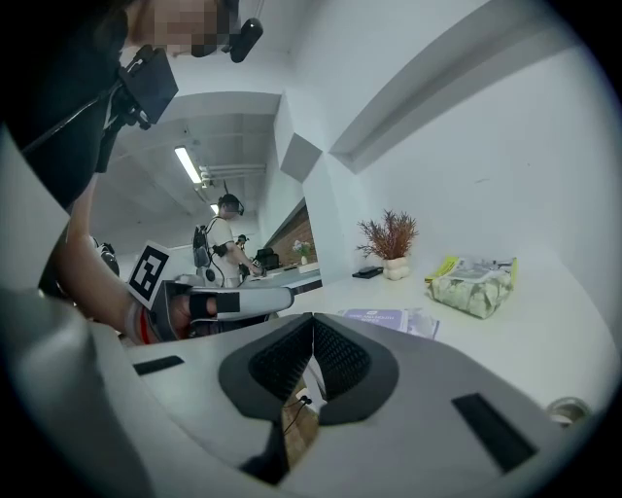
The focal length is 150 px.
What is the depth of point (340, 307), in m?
0.41
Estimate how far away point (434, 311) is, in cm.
24.3
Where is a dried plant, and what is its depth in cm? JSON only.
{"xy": [392, 237], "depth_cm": 49.5}
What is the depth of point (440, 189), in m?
0.43
